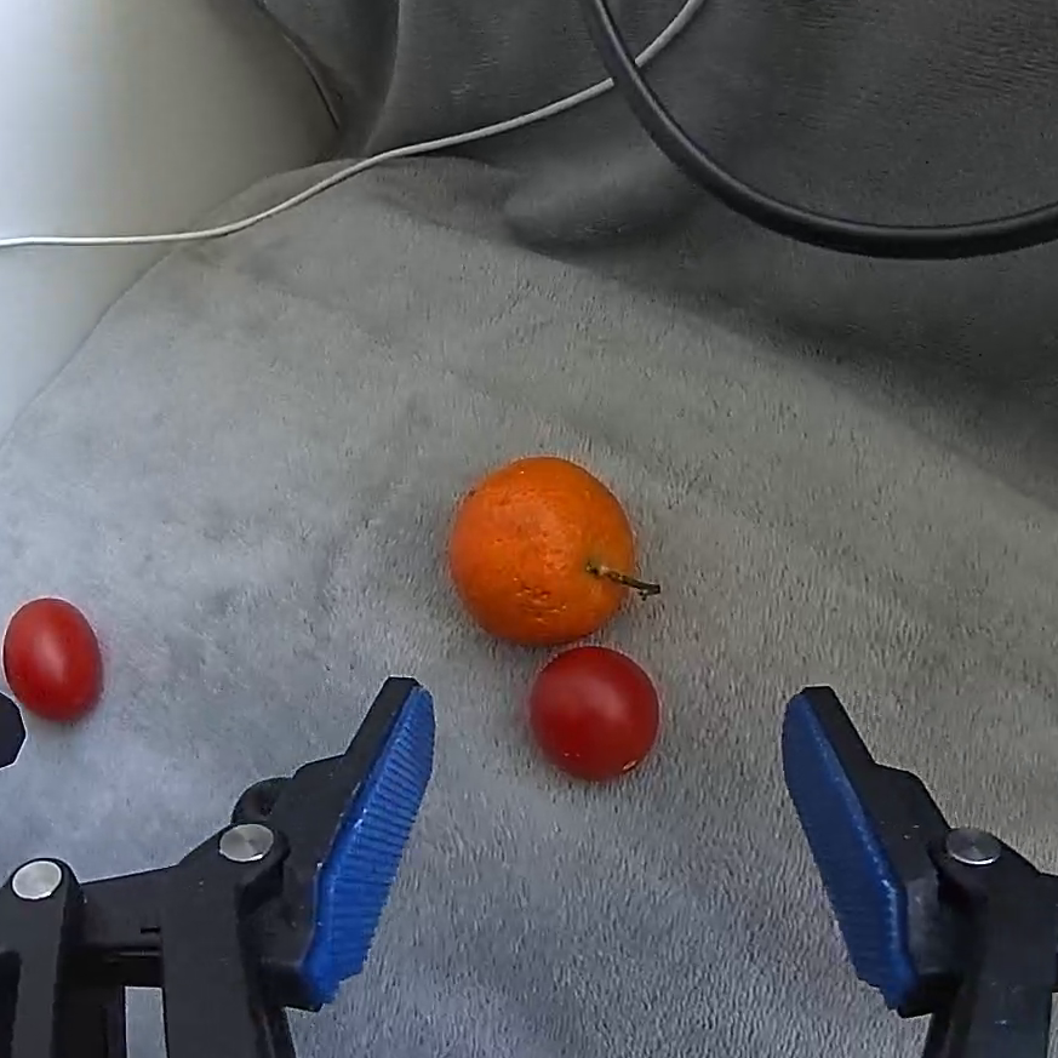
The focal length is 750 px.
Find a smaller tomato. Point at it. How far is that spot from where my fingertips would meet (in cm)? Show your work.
Where the fingertips would meet: pixel (606, 714), depth ≈ 12.9 cm
Smaller tomato: pixel (593, 703), depth ≈ 12.9 cm
Forward = object depth − fingertip depth = 12.9 − 12.9 = 0.0 cm
Right of the fingertips ≈ -0.2 cm
Down from the fingertips ≈ -0.2 cm
Total distance = √(forward² + right² + down²) = √(0.0² + (-0.2)² + (-0.2)²) = 0.3 cm
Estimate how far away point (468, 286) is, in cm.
19.9
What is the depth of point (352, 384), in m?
0.191
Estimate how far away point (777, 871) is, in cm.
12.5
